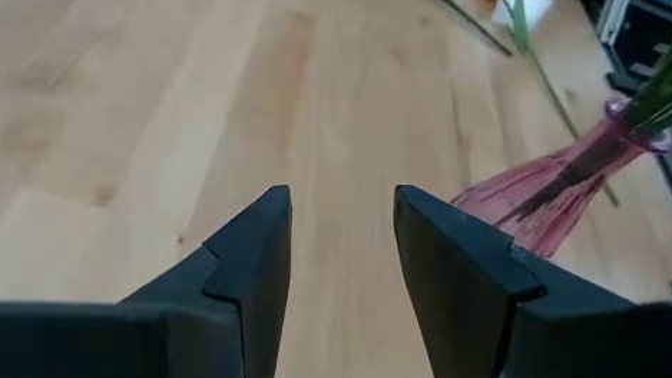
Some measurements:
* **finger-to-pink vase near <530, 201> gap:** 20.2 cm
